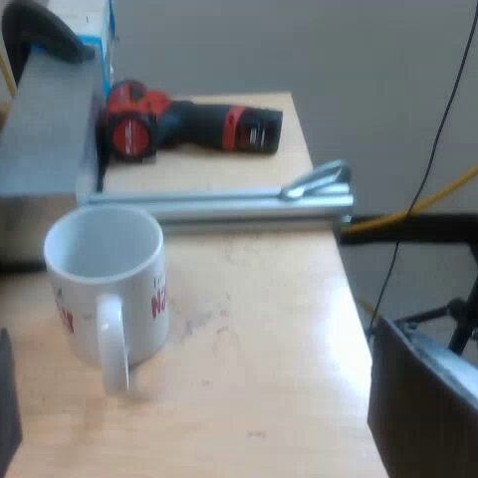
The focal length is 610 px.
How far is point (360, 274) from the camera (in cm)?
151.2
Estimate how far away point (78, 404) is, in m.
0.428
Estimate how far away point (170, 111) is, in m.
0.651
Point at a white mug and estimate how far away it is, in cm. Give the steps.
Location: (103, 249)
Edges: (100, 205), (113, 393)
Size in the image = √((113 - 100)² + (393 - 205)²) = 188 px
Actual size ≈ 13.6 cm
Depth = focal length · actual size / size in the image = 610 · 13.6 / 188 = 44.1 cm
